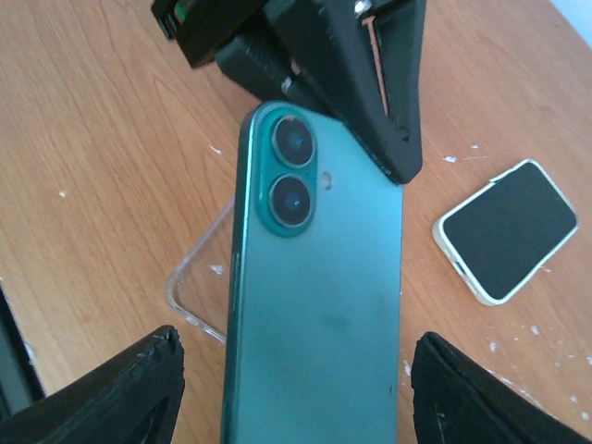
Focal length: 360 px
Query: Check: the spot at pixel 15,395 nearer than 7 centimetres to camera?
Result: No.
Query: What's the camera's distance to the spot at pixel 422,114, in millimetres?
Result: 326 millimetres.
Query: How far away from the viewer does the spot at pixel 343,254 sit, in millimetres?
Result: 126 millimetres.
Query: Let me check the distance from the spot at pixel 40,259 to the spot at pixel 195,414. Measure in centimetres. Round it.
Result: 11 centimetres.
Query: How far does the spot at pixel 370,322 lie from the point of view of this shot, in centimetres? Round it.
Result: 13 centimetres.
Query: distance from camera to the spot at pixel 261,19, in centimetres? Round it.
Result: 12 centimetres.
